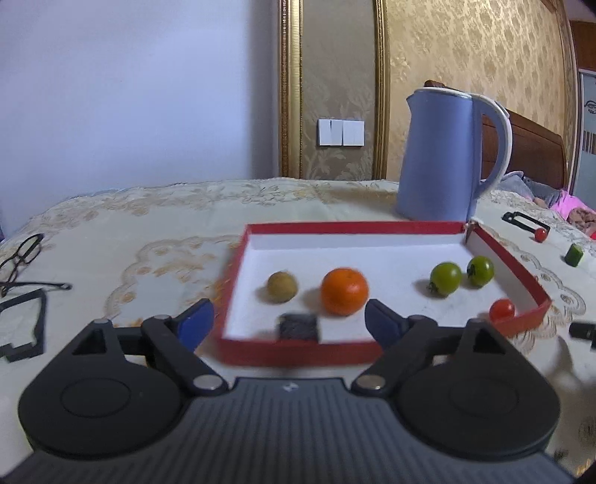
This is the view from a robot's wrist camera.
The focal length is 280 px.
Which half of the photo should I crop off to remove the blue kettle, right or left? Right
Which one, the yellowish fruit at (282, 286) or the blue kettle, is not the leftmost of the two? The blue kettle
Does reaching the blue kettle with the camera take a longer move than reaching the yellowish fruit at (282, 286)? Yes
